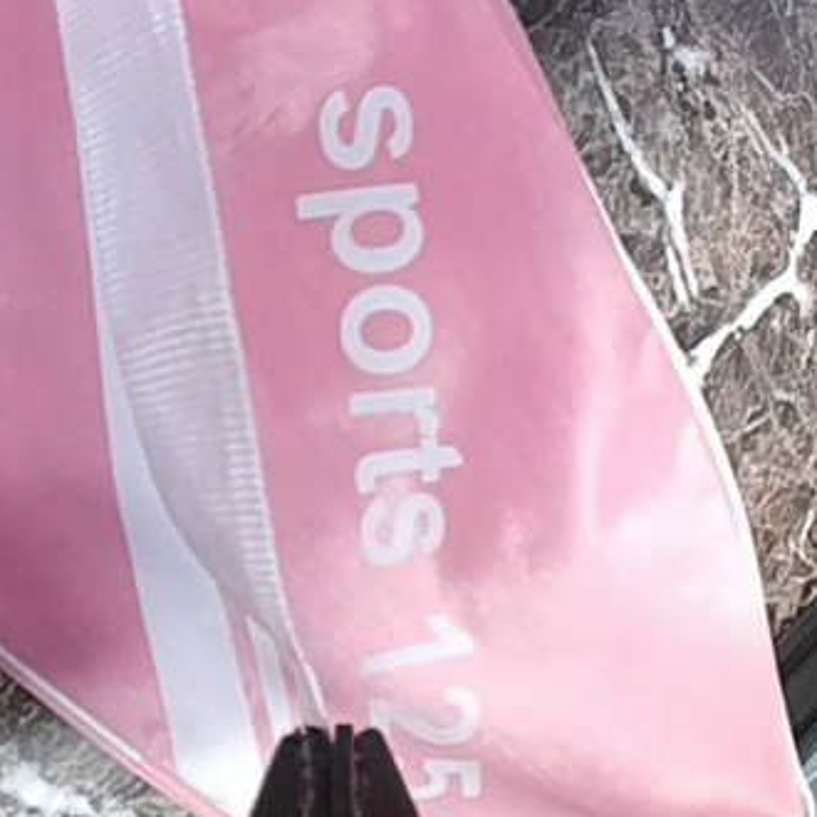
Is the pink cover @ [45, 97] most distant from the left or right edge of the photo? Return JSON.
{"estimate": "right"}
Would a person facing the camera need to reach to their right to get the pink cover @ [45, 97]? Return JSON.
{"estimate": "yes"}
